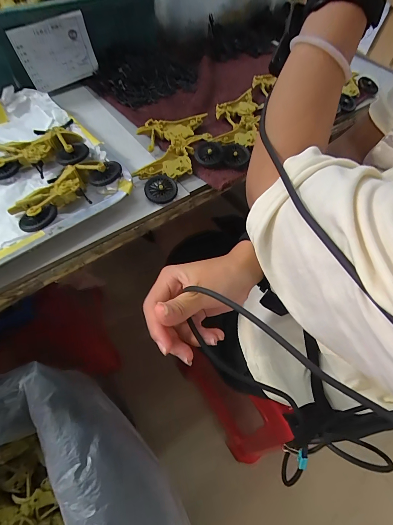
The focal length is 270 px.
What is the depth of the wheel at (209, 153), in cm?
34.9
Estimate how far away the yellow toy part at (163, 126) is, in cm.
36.9
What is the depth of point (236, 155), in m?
0.349
